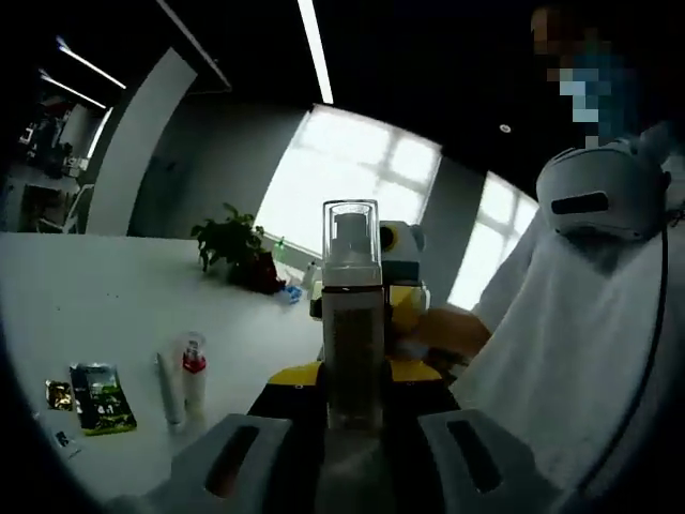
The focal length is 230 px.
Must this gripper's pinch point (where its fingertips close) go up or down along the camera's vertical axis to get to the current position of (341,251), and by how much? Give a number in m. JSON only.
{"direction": "up", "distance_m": 0.053}

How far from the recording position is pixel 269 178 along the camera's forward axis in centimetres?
249.1

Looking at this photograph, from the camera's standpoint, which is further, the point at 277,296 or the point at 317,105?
the point at 317,105

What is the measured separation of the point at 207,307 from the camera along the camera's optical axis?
2.179 feet

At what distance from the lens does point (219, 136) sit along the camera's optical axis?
7.950 feet

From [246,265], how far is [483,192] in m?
2.74

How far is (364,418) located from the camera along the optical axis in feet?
0.32

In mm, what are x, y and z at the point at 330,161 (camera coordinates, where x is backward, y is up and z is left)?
(-2504, 1131, 202)

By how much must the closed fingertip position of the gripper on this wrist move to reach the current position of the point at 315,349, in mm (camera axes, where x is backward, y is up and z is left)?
(-600, -264, 107)

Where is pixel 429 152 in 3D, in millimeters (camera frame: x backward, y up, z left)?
(-2449, 1284, -1012)

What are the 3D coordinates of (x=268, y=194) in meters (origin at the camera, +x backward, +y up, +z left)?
(-2.534, 0.753, 0.949)

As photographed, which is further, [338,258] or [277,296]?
[277,296]

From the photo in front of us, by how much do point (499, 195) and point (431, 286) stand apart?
152.9 centimetres

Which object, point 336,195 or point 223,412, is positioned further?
point 336,195

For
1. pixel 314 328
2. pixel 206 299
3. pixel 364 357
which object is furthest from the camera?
pixel 314 328

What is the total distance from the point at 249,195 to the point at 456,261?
2.57 meters

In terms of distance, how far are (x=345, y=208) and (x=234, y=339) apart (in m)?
0.62

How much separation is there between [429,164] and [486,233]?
3.633 ft

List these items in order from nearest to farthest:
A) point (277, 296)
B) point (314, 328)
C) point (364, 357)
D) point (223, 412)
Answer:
1. point (364, 357)
2. point (223, 412)
3. point (314, 328)
4. point (277, 296)

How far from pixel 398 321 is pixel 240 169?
9.654 ft

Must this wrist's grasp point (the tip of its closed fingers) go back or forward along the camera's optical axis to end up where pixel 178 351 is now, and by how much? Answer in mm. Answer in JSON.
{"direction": "forward", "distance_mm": 89}

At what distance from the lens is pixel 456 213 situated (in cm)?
242.3

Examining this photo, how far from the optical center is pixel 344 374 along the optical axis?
0.10 meters

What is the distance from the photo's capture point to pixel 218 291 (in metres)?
0.84

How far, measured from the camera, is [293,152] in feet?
8.24

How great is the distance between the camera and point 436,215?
2430 mm

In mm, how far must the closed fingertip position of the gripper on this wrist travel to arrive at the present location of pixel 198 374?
281
